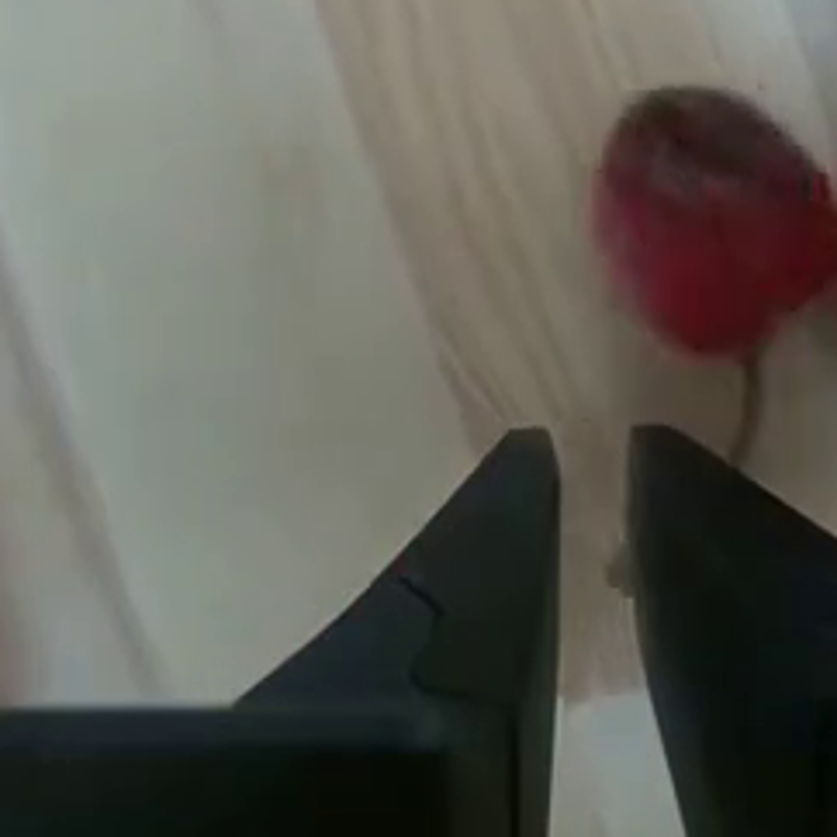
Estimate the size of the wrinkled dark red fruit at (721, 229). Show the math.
Actual span ≈ 2.4 cm
Opposite edges: (624, 114), (791, 312)
Span in the image = √((791 - 624)² + (312 - 114)²) = 259 px
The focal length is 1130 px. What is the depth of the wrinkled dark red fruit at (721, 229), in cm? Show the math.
Distance = focal length × actual span / span in the image = 1130 × 2.4 / 259 = 10.5 cm
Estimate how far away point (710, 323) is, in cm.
9.9
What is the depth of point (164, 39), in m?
0.12
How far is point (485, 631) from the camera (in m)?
0.07
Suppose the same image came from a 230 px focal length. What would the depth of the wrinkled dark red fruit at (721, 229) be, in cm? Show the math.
Distance = focal length × actual span / span in the image = 230 × 2.4 / 259 = 2.1 cm
